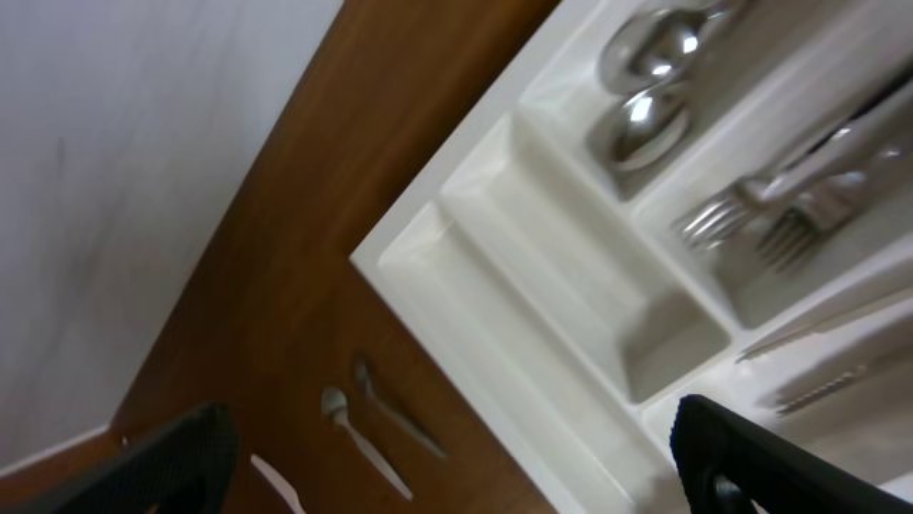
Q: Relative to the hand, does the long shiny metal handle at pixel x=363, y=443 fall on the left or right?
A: Left
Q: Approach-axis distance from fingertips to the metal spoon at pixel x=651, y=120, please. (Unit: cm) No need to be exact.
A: 24 centimetres
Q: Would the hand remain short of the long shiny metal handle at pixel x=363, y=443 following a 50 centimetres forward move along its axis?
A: No
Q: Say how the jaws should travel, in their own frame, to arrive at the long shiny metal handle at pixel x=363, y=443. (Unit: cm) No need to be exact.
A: 10 centimetres to the left, 31 centimetres down, 27 centimetres forward
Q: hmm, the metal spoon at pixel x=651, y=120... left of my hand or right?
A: Right
